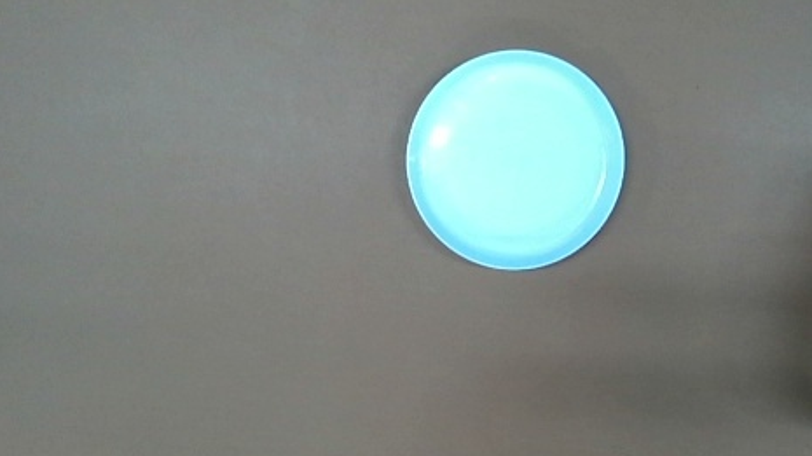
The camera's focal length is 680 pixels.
Question: Do you know how wide the blue plate is? Answer in millimeters.
Answer: About 186 mm.

